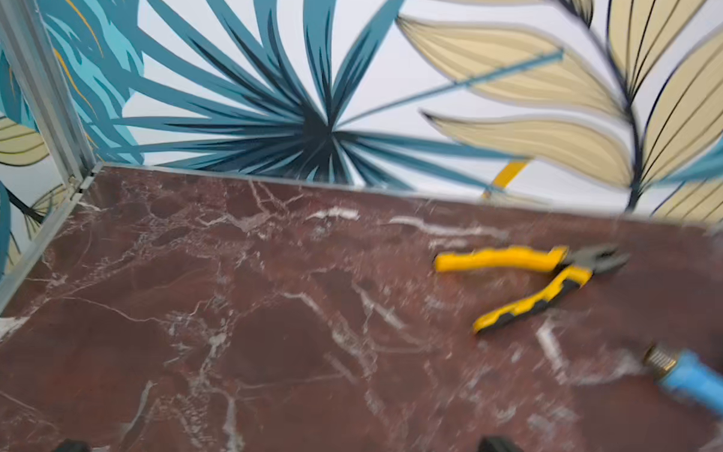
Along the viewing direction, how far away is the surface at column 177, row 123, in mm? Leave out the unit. 435
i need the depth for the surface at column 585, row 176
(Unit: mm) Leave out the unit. 506
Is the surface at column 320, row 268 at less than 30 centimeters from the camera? No.
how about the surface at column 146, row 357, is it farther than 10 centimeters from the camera Yes.
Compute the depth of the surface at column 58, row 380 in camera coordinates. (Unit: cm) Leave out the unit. 26.9
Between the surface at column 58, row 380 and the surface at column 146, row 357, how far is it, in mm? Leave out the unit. 66
